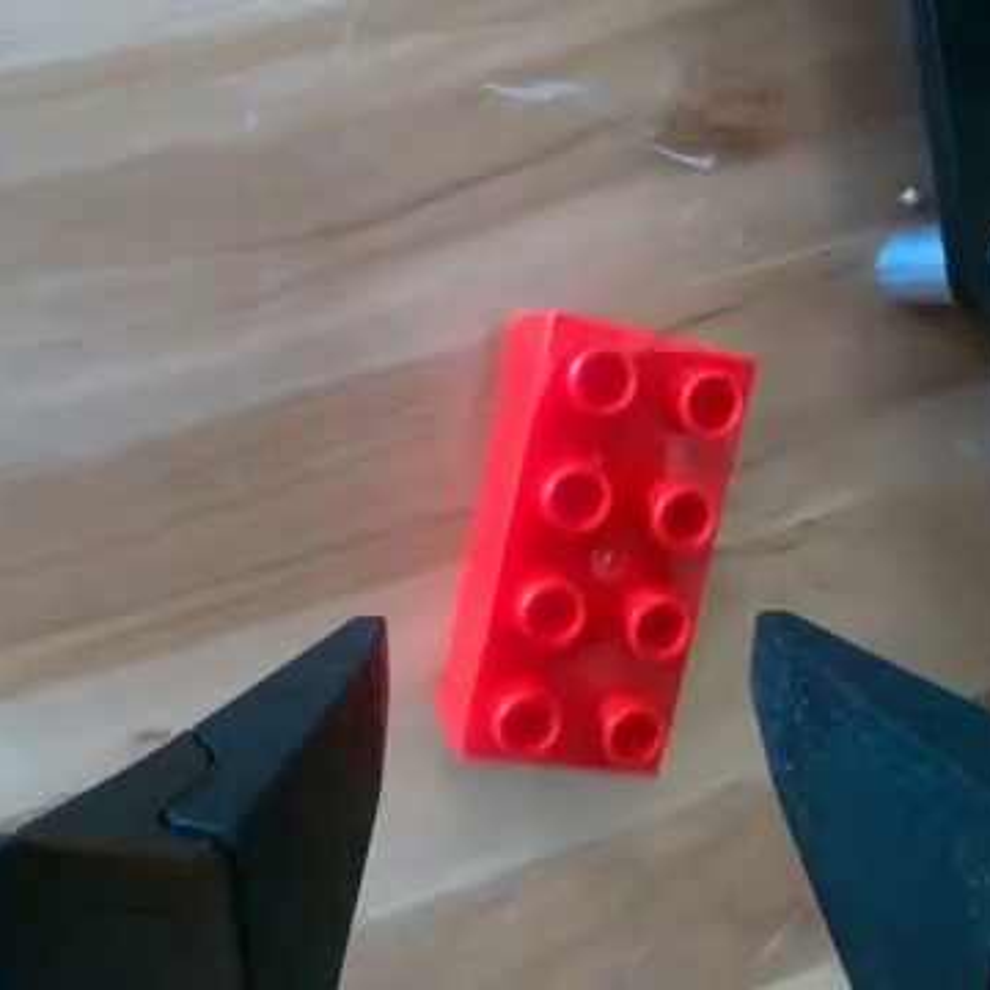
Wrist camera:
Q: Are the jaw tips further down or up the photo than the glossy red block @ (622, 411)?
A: In the photo, the jaw tips appear further down.
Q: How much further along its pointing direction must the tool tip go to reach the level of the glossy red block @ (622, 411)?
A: About 0.027 metres along the axis.
